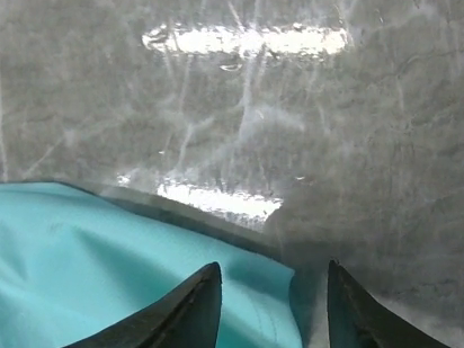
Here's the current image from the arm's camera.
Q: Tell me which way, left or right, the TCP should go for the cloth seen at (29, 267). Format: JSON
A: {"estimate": "left"}
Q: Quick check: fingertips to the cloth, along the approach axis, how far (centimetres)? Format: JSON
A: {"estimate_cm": 3.3}
